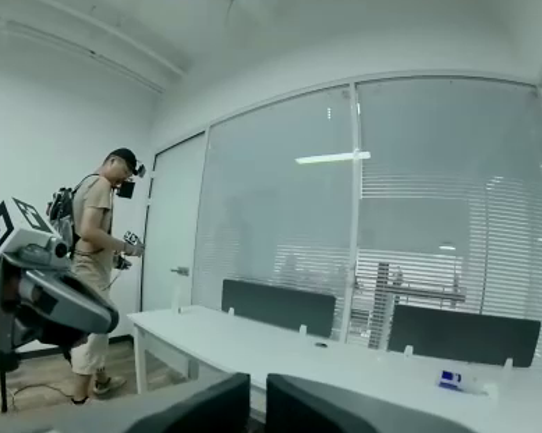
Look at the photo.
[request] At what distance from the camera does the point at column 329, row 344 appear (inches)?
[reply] The camera is 35.8 in from the point at column 329, row 344.
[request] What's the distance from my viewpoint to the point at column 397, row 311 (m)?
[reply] About 0.872 m.
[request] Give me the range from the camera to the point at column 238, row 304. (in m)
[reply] The depth is 1.310 m.
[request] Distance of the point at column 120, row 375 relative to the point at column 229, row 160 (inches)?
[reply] About 84.6 in, straight-line.
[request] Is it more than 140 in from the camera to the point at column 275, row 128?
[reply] no
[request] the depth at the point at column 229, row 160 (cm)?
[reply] I'd estimate 170.6 cm.
